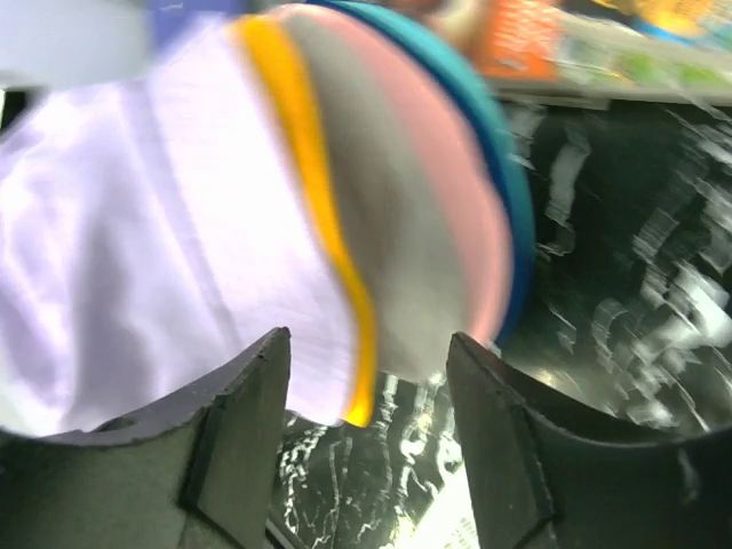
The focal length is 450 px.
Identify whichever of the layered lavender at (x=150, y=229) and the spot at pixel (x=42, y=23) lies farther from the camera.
The spot at pixel (x=42, y=23).
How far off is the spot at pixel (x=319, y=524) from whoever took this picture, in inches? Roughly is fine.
Approx. 19 inches.
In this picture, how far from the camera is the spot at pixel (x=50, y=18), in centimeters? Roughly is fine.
Approx. 69 centimeters.
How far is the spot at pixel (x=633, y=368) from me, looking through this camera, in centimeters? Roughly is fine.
Approx. 26 centimeters.
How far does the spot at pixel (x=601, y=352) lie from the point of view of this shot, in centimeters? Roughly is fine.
Approx. 28 centimeters.
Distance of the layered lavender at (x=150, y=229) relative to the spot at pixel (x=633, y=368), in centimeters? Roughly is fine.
Approx. 27 centimeters.
